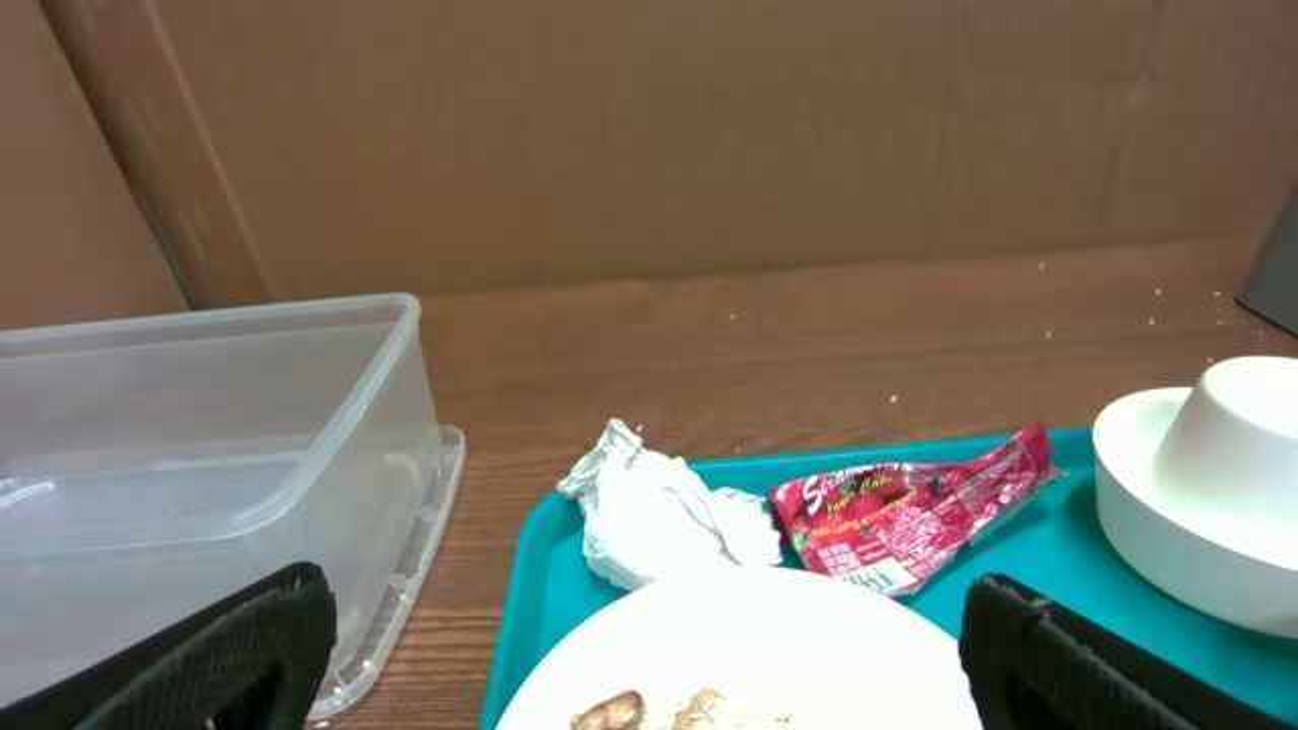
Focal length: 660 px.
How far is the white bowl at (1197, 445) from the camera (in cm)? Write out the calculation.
Actual span ≈ 8.6 cm
Edges: (1195, 386), (1195, 607)
Span in pixels = 607 - 386 = 221 px
Distance from the camera = focal length × actual span / span in pixels = 660 × 8.6 / 221 = 25.7 cm
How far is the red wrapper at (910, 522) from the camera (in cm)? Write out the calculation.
Actual span ≈ 11.3 cm
Edges: (795, 550), (1034, 494)
Span in pixels = √((1034 - 795)² + (550 - 494)²) = 245 px
Distance from the camera = focal length × actual span / span in pixels = 660 × 11.3 / 245 = 30.4 cm
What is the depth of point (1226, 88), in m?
0.510
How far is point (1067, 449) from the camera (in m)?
0.340
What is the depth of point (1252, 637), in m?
0.252
